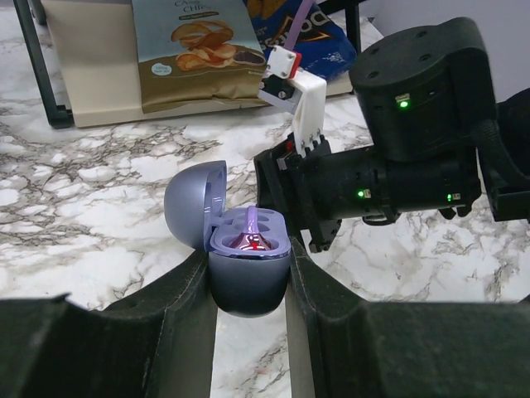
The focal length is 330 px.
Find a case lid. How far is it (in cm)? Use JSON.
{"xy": [195, 192], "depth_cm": 10.9}
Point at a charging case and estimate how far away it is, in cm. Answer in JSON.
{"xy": [247, 279], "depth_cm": 9.4}
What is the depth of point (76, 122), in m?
0.398
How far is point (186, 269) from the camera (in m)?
0.098
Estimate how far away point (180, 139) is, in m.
0.447
